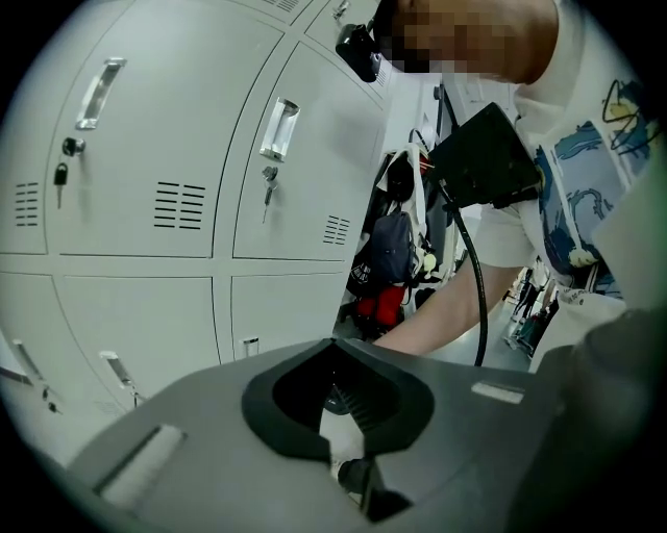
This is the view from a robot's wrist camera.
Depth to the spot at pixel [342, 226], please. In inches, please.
The camera is 13 in from the spot at pixel [342, 226].

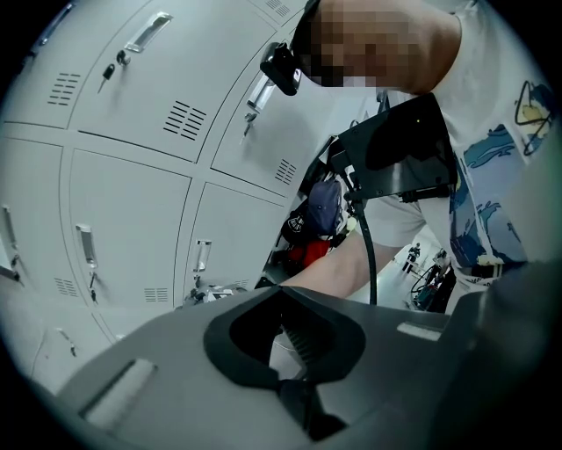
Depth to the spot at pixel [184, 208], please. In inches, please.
The camera is 10 in from the spot at pixel [184, 208].

